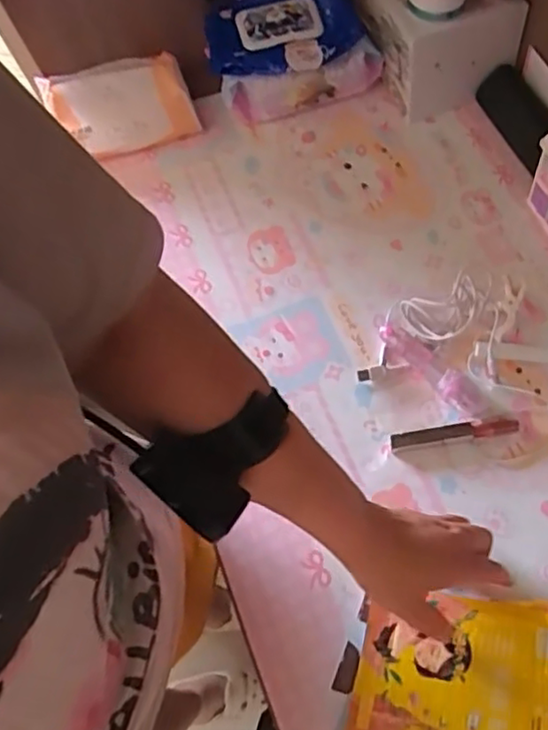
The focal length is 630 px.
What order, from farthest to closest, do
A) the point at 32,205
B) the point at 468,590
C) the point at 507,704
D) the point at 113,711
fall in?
the point at 468,590 → the point at 507,704 → the point at 113,711 → the point at 32,205

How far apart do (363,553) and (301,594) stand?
0.14 m

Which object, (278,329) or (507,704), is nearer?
(507,704)

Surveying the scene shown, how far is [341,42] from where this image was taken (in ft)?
2.42

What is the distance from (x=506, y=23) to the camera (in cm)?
68.3

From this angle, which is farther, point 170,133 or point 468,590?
point 170,133

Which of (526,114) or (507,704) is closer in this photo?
(507,704)

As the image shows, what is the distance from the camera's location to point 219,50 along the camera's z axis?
0.76m

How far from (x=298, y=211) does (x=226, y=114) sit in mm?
167

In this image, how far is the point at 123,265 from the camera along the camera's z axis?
37.0 cm

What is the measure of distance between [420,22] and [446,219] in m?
0.22

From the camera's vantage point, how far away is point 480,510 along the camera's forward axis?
22.70 inches

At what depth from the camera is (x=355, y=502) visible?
1.547ft

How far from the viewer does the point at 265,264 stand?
730 mm

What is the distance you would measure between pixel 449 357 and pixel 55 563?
472 mm

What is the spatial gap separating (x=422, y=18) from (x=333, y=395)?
0.43 meters

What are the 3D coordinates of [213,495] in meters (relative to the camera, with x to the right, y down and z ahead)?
(-0.030, 0.079, 0.413)

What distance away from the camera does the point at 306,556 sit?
0.59 meters

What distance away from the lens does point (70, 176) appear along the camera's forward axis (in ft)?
1.06

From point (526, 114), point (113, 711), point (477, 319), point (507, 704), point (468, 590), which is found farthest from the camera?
point (526, 114)

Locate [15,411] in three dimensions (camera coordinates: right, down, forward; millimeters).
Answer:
(-84, 15, 245)

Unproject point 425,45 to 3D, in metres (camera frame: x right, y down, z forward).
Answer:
(0.176, -0.365, 0.682)

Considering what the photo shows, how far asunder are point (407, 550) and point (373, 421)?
0.18 meters
